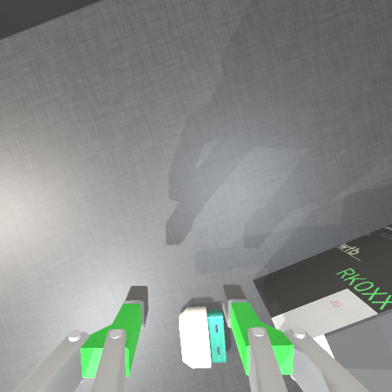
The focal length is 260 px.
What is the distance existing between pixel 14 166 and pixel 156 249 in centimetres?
10.7

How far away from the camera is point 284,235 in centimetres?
16.8

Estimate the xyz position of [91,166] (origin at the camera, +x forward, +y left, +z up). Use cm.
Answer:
(16.1, 6.7, 1.8)

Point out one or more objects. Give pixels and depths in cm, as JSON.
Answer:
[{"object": "plug", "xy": [202, 336], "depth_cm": 16.4}]

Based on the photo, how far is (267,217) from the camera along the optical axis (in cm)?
16.6

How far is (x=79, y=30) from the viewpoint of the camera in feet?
0.496

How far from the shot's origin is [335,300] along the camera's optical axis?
123mm

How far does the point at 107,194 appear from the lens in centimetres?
16.4

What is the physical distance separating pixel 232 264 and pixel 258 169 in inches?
2.50

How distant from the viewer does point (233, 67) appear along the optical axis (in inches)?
6.09

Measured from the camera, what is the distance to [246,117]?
6.23 inches

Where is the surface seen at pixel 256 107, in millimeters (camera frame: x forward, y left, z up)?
(158, -36, 53)

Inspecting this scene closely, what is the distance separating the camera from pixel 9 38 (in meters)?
0.151

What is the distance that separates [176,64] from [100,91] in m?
0.050

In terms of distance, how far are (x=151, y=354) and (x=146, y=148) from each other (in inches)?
5.56
